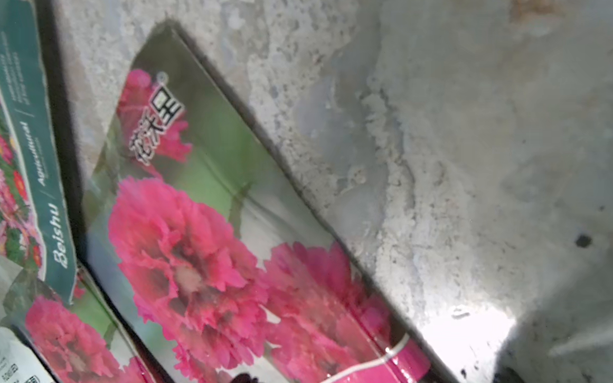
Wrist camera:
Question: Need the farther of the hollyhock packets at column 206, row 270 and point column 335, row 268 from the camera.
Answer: the hollyhock packets at column 206, row 270

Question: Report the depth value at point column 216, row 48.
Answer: 9.9 centimeters

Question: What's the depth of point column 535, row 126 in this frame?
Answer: 6.4 centimeters

